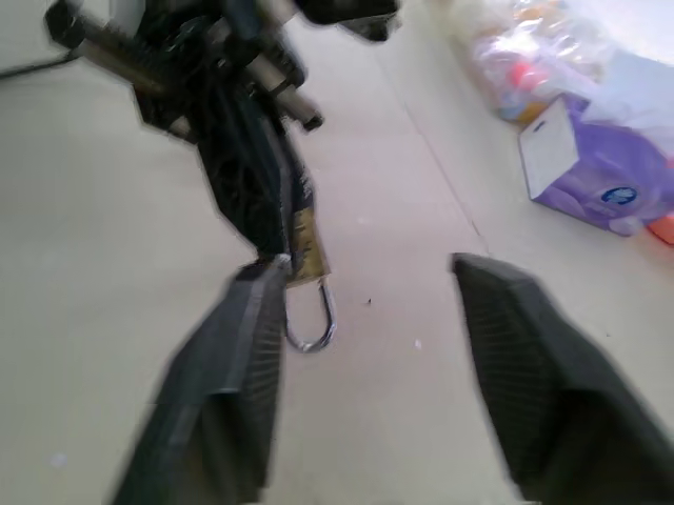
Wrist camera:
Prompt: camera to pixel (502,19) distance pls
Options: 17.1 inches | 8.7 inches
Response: 17.1 inches

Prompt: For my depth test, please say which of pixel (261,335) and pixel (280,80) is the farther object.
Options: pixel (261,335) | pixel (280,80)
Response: pixel (280,80)

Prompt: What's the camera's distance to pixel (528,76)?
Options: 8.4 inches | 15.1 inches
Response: 15.1 inches

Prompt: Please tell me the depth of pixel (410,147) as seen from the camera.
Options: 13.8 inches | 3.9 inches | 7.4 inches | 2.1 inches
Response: 13.8 inches

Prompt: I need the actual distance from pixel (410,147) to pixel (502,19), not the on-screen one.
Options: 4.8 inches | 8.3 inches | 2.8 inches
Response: 8.3 inches

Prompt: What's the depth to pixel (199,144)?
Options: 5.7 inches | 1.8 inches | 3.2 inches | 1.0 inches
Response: 5.7 inches

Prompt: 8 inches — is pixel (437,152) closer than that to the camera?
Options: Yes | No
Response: No

